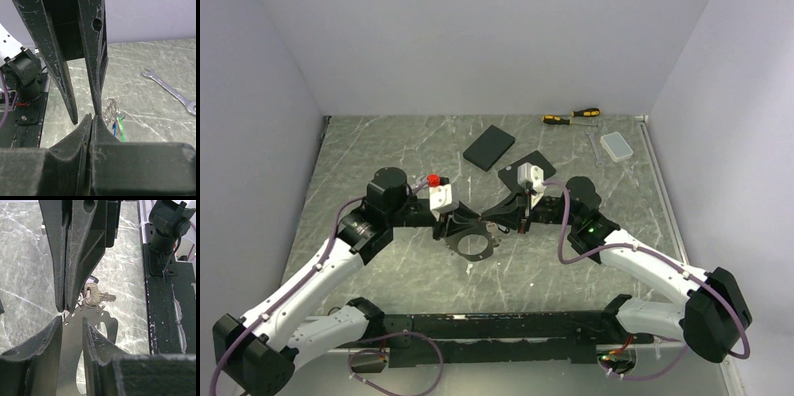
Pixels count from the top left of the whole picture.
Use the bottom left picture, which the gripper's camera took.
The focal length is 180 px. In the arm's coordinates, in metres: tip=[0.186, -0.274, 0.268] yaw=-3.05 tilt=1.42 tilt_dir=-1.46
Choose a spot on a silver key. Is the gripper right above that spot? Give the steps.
Silver key: pixel (94, 298)
Spot straight below the gripper: (72, 319)
Gap right in the image ≈ 0.019 m
Gap up in the image ≈ 0.023 m
Image right, in the arm's axes = (cos(yaw), sin(yaw)) = (cos(-3.05), sin(-3.05)) = (-0.996, -0.091)
Image up, in the arm's axes = (-sin(yaw), cos(yaw)) = (0.091, -0.996)
Move = gap right × image right + gap up × image up = 0.019 × (-0.996, -0.091) + 0.023 × (0.091, -0.996) = (-0.017, -0.025) m
New position = tip + move = (0.186, -0.274) + (-0.017, -0.025) = (0.169, -0.299) m
Length of the move = √((-0.017)² + (-0.025)²) = 0.030 m
Lined up (within 0.02 m)? 0.030 ≥ 0.02, so no
